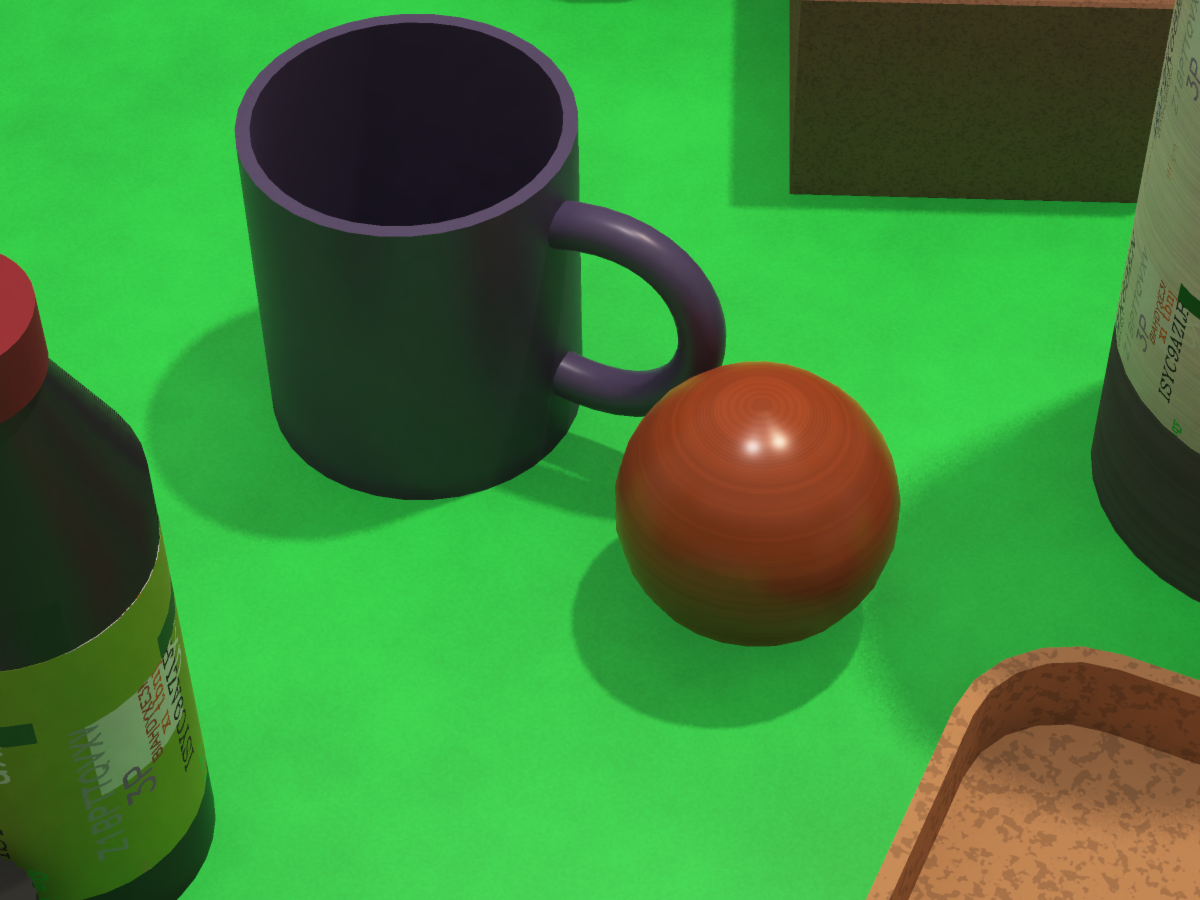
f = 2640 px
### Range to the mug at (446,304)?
52.4 cm

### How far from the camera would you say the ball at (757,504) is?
49.8 cm

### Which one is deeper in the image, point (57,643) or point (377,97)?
Point (377,97)

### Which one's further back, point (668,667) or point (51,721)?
Point (668,667)

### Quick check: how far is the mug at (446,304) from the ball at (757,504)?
7.7 cm

